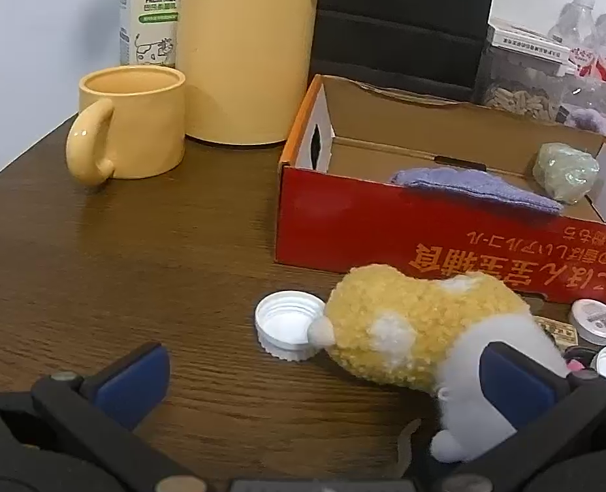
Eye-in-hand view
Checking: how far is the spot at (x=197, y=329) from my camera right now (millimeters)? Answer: 263 millimeters.
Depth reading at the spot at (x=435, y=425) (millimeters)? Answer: 209 millimeters.
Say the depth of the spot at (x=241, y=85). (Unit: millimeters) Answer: 437 millimeters.
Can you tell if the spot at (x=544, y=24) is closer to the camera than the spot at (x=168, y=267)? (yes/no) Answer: No.
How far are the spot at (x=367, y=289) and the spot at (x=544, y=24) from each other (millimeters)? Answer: 607 millimeters.
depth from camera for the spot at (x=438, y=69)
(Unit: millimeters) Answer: 554 millimeters.
